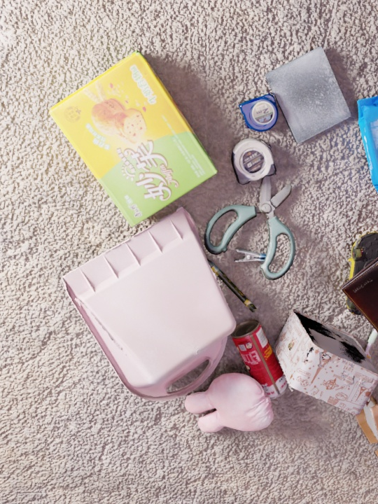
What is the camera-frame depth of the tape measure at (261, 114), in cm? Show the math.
Edge pixels: (244, 119), (278, 108)
True span parallel to the image plane ≈ 5.5 cm
Span in the image = √((278 - 244)² + (119 - 108)²) = 36 px
Focal length ≈ 640 px
Depth = focal length × true span / span in the image = 640 × 5.5 / 36 = 97.8 cm
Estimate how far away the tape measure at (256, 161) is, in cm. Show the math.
Edge pixels: (245, 138), (258, 180)
True span parallel to the image plane ≈ 6.8 cm
Span in the image = √((258 - 245)² + (180 - 138)²) = 44 px
Depth = focal length × true span / span in the image = 640 × 6.8 / 44 = 98.9 cm
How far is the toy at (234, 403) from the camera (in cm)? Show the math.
Edge pixels: (183, 404), (270, 400)
True span parallel to the image plane ≈ 14.8 cm
Span in the image = √((270 - 183)² + (404 - 400)²) = 87 px
Depth = focal length × true span / span in the image = 640 × 14.8 / 87 = 108.9 cm
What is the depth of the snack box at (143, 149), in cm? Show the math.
Edge pixels: (93, 79), (174, 201)
True span parallel to the image plane ≈ 21.8 cm
Span in the image = √((174 - 93)² + (201 - 79)²) = 146 px
Depth = focal length × true span / span in the image = 640 × 21.8 / 146 = 95.6 cm
